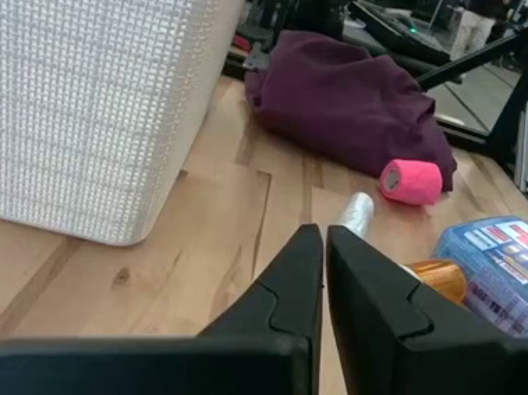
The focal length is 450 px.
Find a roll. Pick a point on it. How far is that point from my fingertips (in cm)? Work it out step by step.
Where the fingertips would meet: at (325, 244), depth ≈ 11.0 cm
Roll: at (411, 181), depth ≈ 48.3 cm
Ahead = object depth - fingertip depth = 48.3 - 11.0 = 37.3 cm
Right of the fingertips ≈ 12.7 cm
Down from the fingertips ≈ -0.3 cm
Straight-line distance = √(ahead² + right² + down²) = √(37.3² + 12.7² + (-0.3)²) = 39.4 cm
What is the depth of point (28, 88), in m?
0.241
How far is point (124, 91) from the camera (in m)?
0.243
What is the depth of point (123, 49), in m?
0.231
